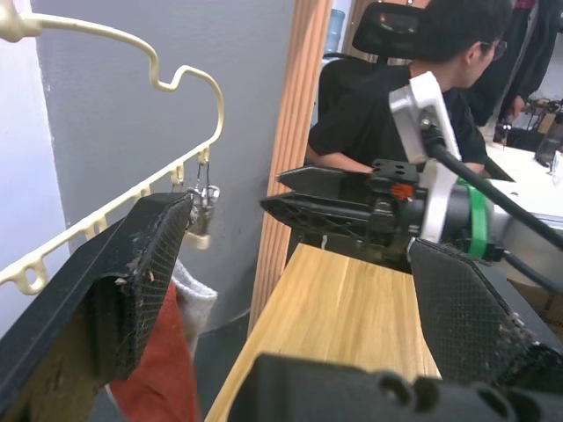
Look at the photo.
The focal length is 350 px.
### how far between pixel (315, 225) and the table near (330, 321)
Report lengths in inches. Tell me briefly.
Close to 12.9 in.

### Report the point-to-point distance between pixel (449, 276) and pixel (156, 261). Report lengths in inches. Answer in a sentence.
I'd say 2.7 in.

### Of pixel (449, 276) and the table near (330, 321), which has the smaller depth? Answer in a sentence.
Pixel (449, 276) is closest.

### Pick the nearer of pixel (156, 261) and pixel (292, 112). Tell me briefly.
Pixel (156, 261), by the look of it.

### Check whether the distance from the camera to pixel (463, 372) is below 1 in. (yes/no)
No

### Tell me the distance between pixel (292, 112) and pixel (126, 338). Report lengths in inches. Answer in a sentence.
It comes to 16.4 in.

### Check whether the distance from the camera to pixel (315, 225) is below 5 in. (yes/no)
No

